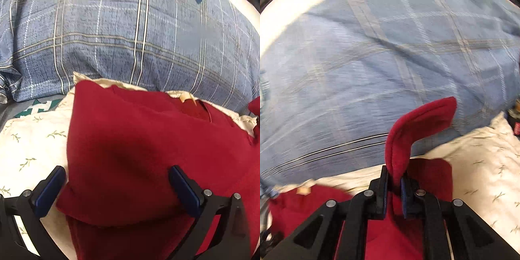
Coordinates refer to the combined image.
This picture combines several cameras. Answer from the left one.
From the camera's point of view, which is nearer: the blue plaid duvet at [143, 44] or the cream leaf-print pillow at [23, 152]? cream leaf-print pillow
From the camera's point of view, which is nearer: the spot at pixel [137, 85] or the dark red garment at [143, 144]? dark red garment at [143, 144]
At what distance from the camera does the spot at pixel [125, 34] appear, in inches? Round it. 7
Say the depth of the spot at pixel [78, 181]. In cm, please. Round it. 9
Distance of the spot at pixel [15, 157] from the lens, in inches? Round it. 4
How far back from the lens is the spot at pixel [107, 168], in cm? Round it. 10
